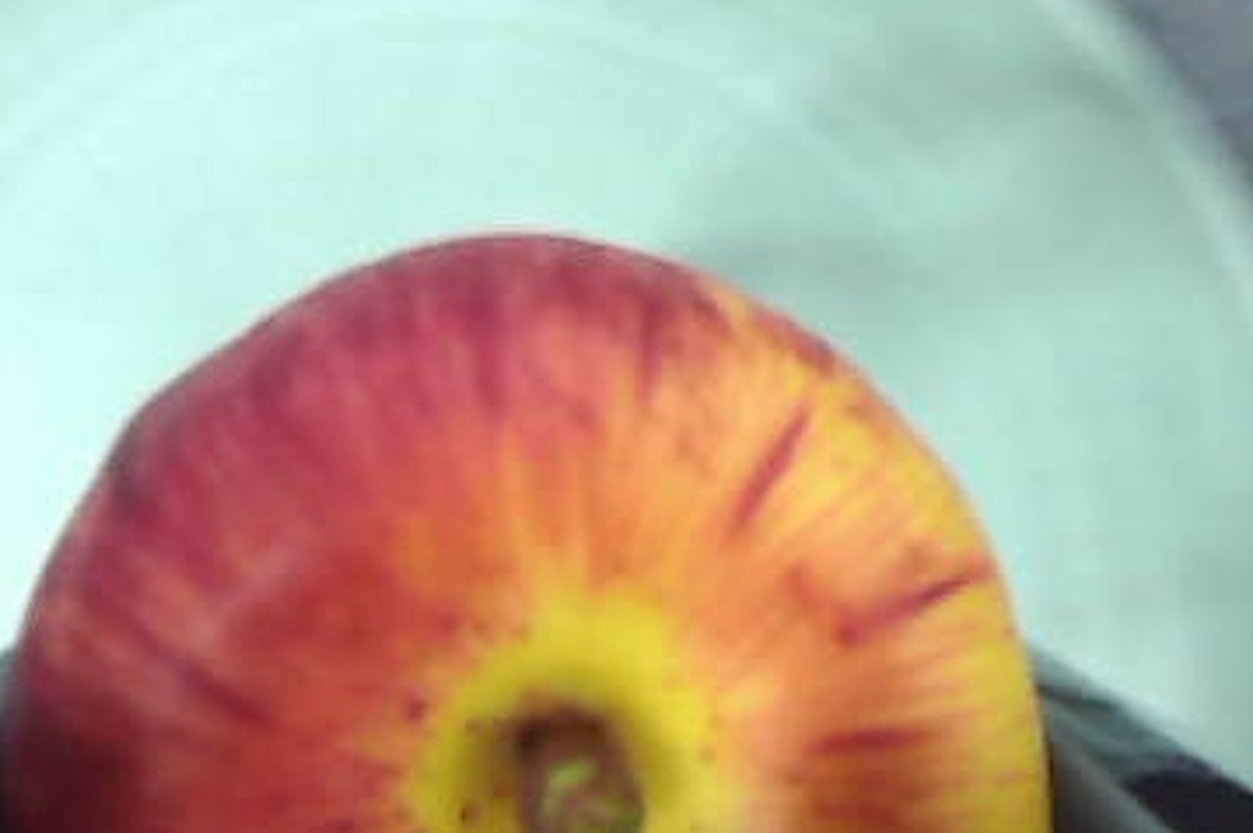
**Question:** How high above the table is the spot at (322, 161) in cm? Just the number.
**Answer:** 0.0

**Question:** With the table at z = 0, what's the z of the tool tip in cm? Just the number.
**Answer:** 6.3

